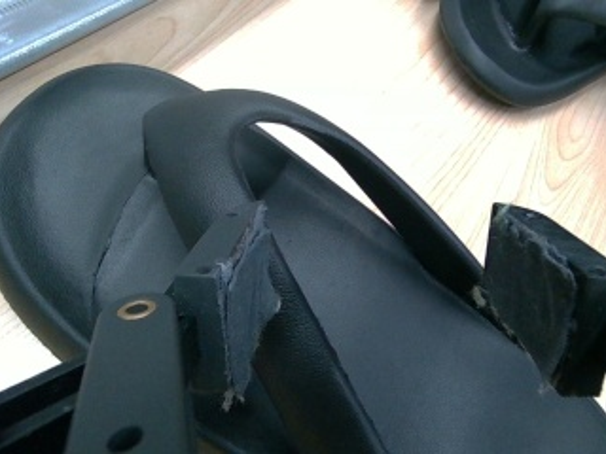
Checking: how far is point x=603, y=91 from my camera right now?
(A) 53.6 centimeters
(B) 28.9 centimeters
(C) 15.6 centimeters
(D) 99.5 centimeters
(B) 28.9 centimeters
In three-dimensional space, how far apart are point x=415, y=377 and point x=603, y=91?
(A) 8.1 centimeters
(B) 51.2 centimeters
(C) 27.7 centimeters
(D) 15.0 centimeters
(C) 27.7 centimeters
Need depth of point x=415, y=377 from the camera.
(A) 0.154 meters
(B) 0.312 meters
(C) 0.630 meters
(A) 0.154 meters
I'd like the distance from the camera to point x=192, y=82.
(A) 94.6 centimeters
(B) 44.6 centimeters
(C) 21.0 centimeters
(C) 21.0 centimeters
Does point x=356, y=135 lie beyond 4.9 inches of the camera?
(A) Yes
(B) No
(A) Yes
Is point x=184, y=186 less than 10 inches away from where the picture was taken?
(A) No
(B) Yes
(B) Yes
